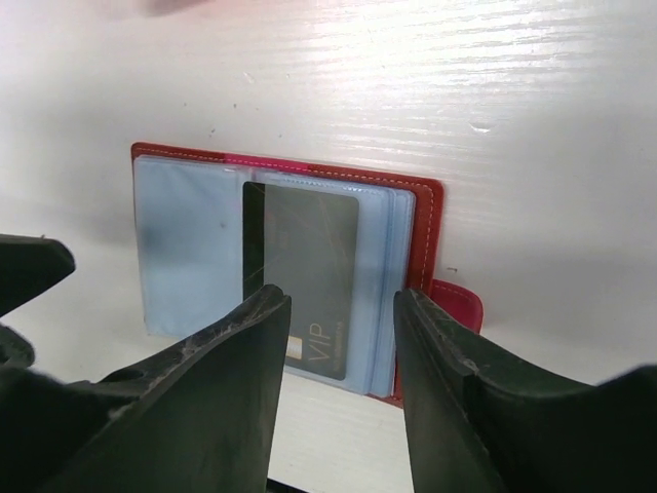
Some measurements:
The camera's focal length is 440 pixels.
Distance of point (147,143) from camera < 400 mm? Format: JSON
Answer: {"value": true}
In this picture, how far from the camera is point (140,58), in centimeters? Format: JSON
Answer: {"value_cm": 22}
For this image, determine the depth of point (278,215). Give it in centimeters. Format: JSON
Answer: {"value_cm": 20}
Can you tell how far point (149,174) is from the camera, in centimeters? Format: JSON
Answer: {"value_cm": 23}
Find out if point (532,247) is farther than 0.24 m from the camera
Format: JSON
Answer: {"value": false}
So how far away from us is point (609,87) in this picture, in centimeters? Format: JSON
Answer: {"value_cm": 14}
